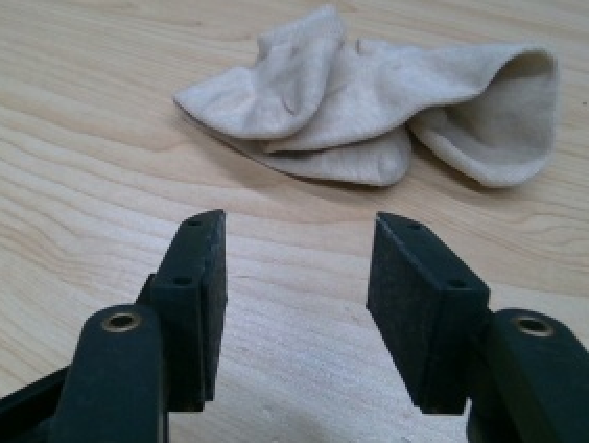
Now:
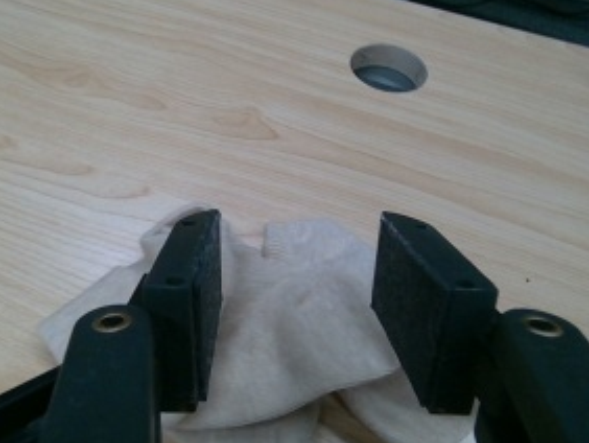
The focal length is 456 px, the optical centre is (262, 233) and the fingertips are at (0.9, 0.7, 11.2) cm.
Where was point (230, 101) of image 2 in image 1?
out of view
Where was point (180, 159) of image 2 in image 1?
[274, 20]
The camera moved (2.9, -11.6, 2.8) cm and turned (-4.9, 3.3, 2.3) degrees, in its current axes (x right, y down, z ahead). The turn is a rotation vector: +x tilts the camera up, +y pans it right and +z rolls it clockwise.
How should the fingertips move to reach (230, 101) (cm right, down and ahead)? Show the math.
In image 1: out of view, so can't triangulate
Depth: about 26.6 cm
Right of the camera = (x - centre x) * depth / focal length = (230 - 262) * 26.6 / 456 = -1.9 cm
Down from the camera = (y - centre y) * depth / focal length = (101 - 233) * 26.6 / 456 = -7.7 cm
Offset = (right, down, depth) - fingertips = (-1.9, -7.7, 26.6) - (0.9, 0.7, 11.2) = (-2.8, -8.4, 15.4) cm
Between the fingers? no
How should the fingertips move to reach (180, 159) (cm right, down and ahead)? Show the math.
In image 1: (274, 20)
Lens distortion: small
Corrected for the turn = (274, 20) rotated by (4.9, -3.3, -2.3) degrees = (238, -30)
Disparity in y = -30 - 159 = -189 px
Pixels from centre = -30 - 233 = -263 px
Depth = (focal length * move down - pixels from centre * move ahead) / disparity = (456 * (-11.6) - (-263) * 2.8) / (-189) = (-5289.6 - (-736.4)) / (-189) = -4553.2 / (-189) = 24.1 cm
Right of the camera = (x - centre x) * depth / focal length = (180 - 262) * 24.1 / 456 = -4.3 cm
Down from the camera = (y - centre y) * depth / focal length = (159 - 233) * 24.1 / 456 = -3.9 cm
Offset = (right, down, depth) - fingertips = (-4.3, -3.9, 24.1) - (0.9, 0.7, 11.2) = (-5.2, -4.6, 12.9) cm
Between the fingers? no
